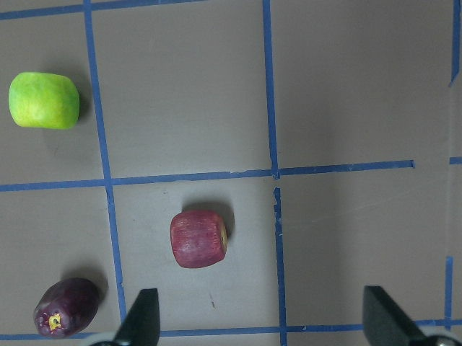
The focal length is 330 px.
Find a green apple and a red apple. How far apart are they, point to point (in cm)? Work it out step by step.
Green apple: at (44, 101), depth ≈ 40.6 cm
Red apple: at (198, 231), depth ≈ 42.2 cm
Difference in the image plane ≈ 24.5 cm
Depth difference = 42.2 - 40.6 = 1.6 cm
Total distance = √(difference in the image plane² + depth difference²) = √(24.5² + 1.6²) = 24.6 cm
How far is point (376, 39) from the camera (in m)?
0.440
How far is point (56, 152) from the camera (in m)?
0.483
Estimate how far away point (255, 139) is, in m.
0.467
